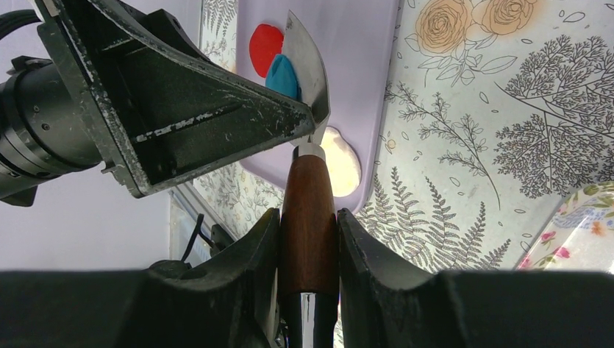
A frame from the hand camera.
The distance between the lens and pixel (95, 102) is 130 mm.
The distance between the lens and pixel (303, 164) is 159 mm.
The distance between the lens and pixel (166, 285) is 37 mm.
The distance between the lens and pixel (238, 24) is 384 mm.
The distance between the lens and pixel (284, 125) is 152 mm.
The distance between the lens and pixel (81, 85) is 143 mm.
